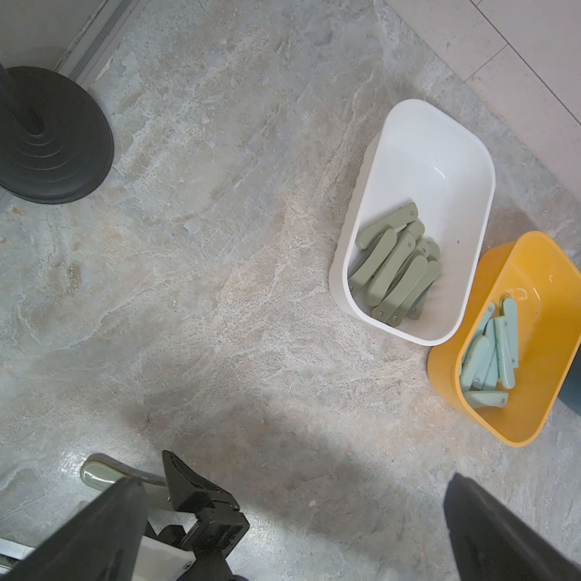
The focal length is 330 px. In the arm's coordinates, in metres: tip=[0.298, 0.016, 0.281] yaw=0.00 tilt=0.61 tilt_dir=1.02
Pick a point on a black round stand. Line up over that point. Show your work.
Black round stand: at (53, 166)
Spot straight below the gripper: (210, 364)
Gap right in the image ≈ -0.140 m
Gap up in the image ≈ 0.174 m
Image right, in the arm's axes = (cos(yaw), sin(yaw)) = (cos(0.00), sin(0.00)) = (1.000, 0.000)
Image up, in the arm's axes = (-sin(yaw), cos(yaw)) = (0.000, 1.000)
Move = gap right × image right + gap up × image up = -0.140 × (1.000, 0.000) + 0.174 × (0.000, 1.000) = (-0.140, 0.174) m
Target = tip + move = (0.298, 0.016) + (-0.140, 0.174) = (0.158, 0.190) m
Length of the move = √((-0.140)² + 0.174²) = 0.223 m
Lined up already (within 0.02 m)? 0.223 ≥ 0.02, so no
